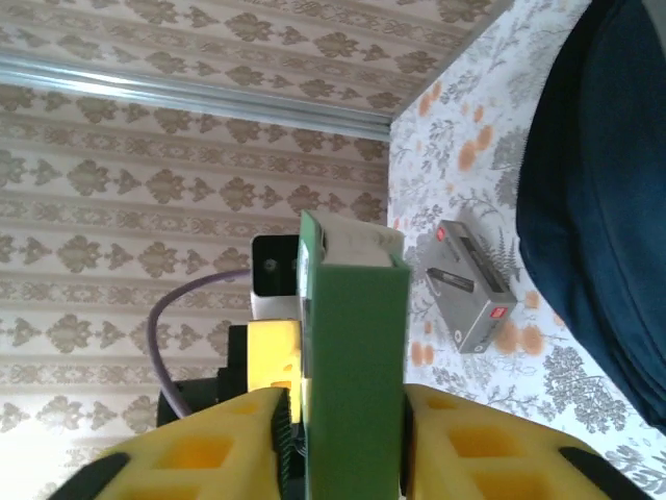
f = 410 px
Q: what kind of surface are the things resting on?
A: they're on a whitish surface printed with grey plants and orange spots.
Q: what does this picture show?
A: a yellow gripper is holding a green box above a floral-patterned surface, with a small grey box and a dark fabric item nearby.
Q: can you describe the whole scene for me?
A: two yellow gripper fingers hold a tall green box in the middle of the view. a grey box with red marks and a dark navy fabric item rest on a pale surface with grey plants and orange spots. behind them is a beige wall with patterned bands, plus some black and yellow equipment with a cable.
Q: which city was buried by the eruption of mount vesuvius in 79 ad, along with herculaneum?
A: pompeii
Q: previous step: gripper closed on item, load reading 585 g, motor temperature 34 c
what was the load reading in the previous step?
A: 585 g
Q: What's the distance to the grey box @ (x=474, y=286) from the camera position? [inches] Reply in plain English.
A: Close to 17.4 in.
